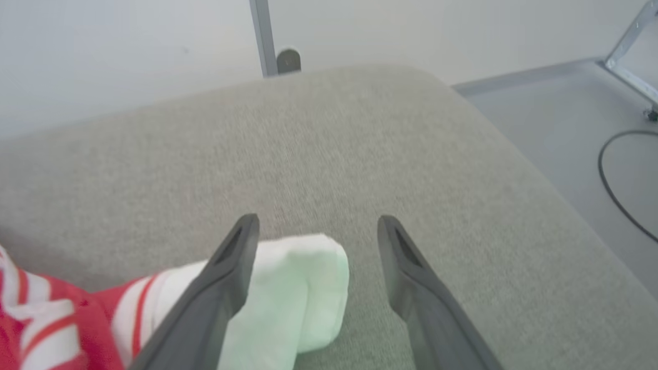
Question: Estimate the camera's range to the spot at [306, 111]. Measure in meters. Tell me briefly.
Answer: The distance from the camera to the spot at [306, 111] is 0.298 meters.

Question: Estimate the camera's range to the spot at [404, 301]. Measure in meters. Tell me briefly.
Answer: The distance from the camera to the spot at [404, 301] is 0.087 meters.

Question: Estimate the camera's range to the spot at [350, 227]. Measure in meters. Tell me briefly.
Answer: The distance from the camera to the spot at [350, 227] is 0.213 meters.

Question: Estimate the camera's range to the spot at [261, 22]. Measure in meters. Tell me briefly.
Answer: The distance from the camera to the spot at [261, 22] is 0.425 meters.

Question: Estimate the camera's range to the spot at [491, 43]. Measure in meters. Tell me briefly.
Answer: The distance from the camera to the spot at [491, 43] is 0.618 meters.

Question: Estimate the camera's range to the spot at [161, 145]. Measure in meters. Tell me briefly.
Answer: The distance from the camera to the spot at [161, 145] is 0.265 meters.

